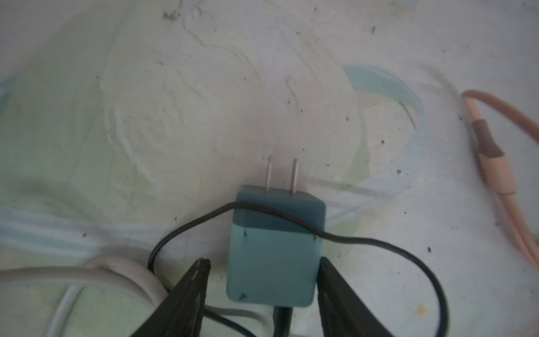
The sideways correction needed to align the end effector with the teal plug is 0.2 inches right.
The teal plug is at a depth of 3.1 inches.
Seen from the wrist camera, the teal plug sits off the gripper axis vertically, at 0.7 inches up.
